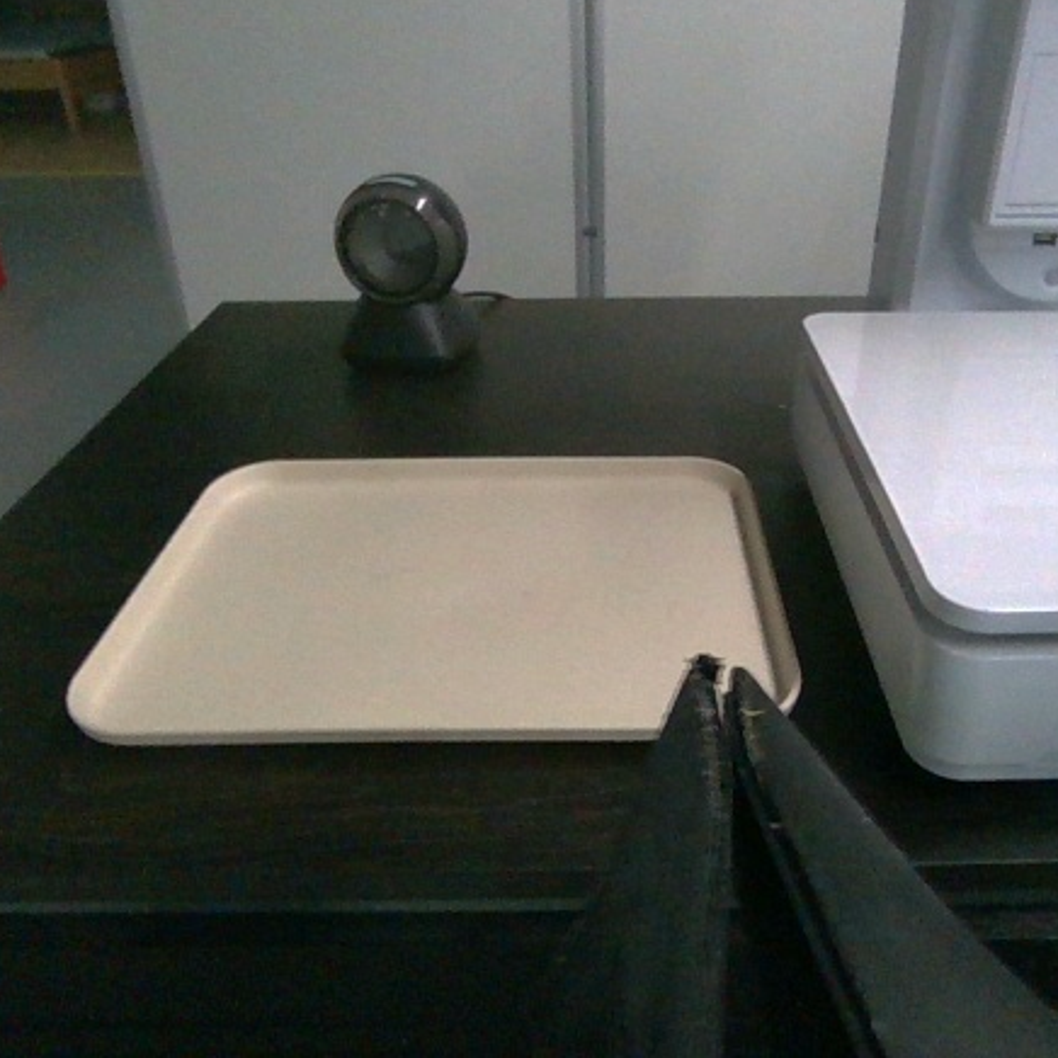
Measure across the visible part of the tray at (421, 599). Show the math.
True size ~ 30.2 cm
Edges: (126, 603), (776, 596)
Apparent size = sqrt((776 - 126)**2 + (603 - 596)**2) = 650 px
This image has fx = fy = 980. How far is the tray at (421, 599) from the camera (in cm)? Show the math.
Depth = focal length * true size / apparent size = 980 * 30.2 / 650 = 45.5 cm
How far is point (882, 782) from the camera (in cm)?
36.4
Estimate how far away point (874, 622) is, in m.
0.389
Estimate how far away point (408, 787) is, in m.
0.369
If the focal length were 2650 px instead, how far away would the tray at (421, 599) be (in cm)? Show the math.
Depth = focal length * true size / apparent size = 2650 * 30.2 / 650 = 123.1 cm
